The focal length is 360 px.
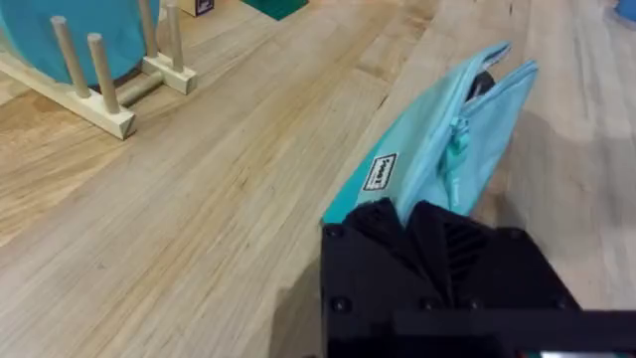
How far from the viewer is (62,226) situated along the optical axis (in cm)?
21.2

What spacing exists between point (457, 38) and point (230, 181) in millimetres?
390

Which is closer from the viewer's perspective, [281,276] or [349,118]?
[281,276]

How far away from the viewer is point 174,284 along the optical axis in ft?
0.681

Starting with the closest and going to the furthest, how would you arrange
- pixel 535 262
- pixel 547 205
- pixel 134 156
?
1. pixel 535 262
2. pixel 134 156
3. pixel 547 205

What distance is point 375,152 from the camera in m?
0.249

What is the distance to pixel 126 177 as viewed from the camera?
0.242 meters

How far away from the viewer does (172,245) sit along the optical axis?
0.221 metres

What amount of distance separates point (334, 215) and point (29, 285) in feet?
0.572

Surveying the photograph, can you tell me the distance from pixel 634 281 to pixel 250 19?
430 mm

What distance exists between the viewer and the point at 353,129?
325 mm

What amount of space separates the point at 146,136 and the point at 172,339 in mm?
147

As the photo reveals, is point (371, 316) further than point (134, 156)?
No

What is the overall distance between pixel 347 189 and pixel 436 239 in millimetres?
103

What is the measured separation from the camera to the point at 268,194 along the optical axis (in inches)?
10.27

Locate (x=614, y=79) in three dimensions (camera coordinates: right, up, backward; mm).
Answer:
(440, 152, -532)

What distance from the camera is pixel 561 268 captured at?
0.284 m

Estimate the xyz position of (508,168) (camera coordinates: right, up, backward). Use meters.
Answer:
(0.184, 0.013, -0.344)

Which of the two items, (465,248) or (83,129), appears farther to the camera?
(83,129)

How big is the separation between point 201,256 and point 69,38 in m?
0.155

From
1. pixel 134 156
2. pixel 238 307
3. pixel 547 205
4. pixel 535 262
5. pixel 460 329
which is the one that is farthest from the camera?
pixel 547 205

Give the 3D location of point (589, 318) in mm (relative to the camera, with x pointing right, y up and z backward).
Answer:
(69, -34, -91)

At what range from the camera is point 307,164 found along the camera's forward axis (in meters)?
0.287
